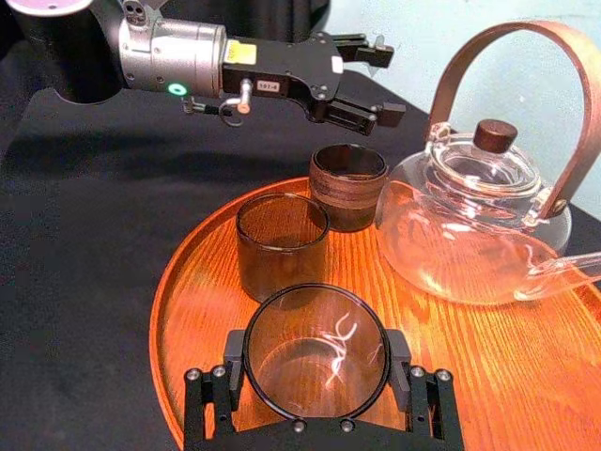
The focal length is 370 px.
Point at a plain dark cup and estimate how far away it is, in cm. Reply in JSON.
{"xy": [283, 227], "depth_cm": 30.4}
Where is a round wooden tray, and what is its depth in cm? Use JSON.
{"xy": [524, 361], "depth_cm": 24.7}
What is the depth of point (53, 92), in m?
0.605
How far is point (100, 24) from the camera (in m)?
0.272
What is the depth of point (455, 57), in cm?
26.7
